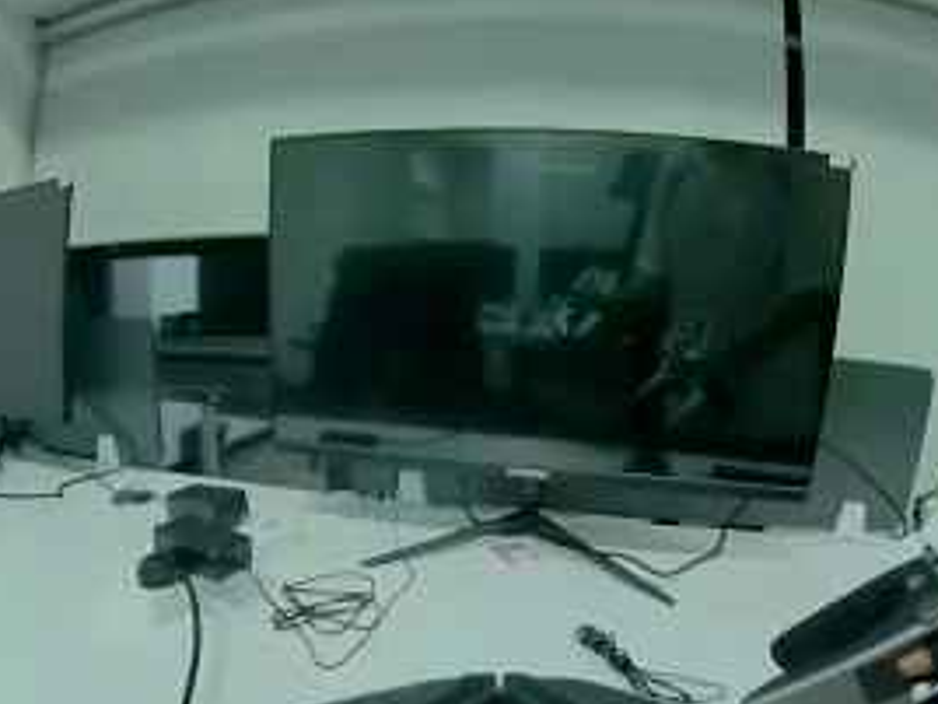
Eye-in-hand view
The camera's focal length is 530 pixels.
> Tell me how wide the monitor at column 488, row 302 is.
about 36.2 centimeters
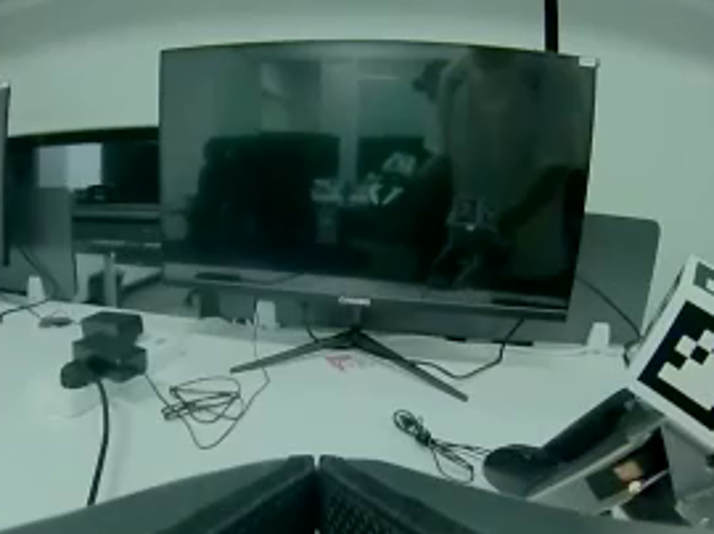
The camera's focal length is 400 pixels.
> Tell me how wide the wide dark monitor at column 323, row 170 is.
about 35.9 centimeters
